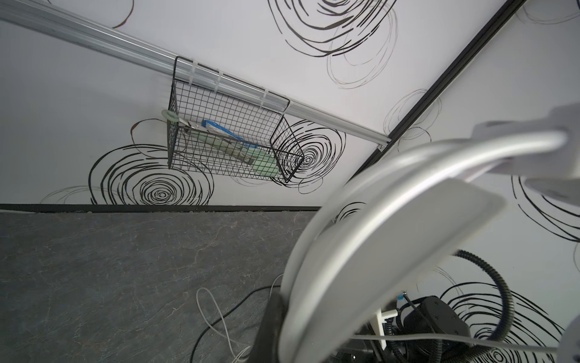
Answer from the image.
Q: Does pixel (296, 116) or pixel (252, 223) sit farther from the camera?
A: Pixel (252, 223).
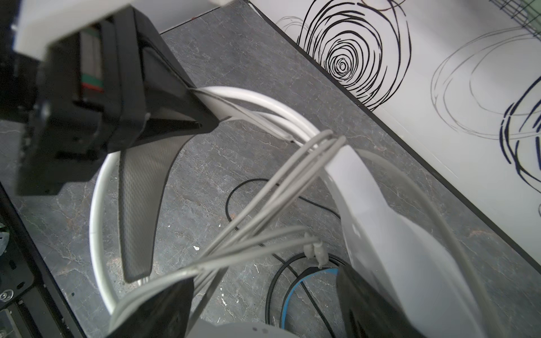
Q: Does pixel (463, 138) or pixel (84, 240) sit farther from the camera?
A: Pixel (463, 138).
